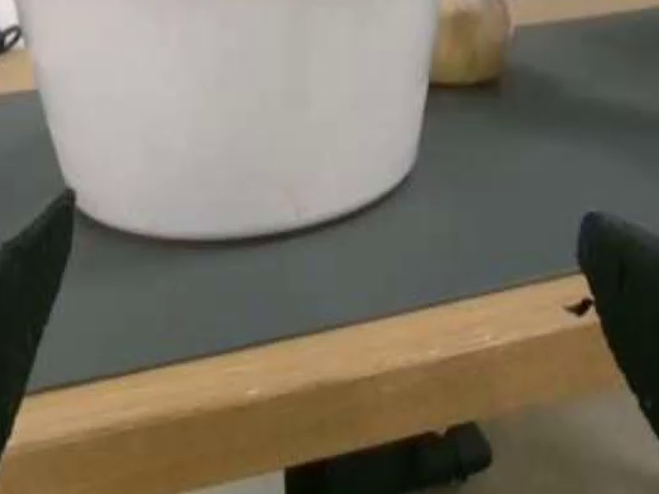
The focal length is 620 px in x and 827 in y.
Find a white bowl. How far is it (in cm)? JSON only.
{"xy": [233, 77], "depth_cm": 23.9}
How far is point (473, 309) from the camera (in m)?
0.226
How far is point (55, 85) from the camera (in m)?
0.266
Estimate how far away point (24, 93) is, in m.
0.538
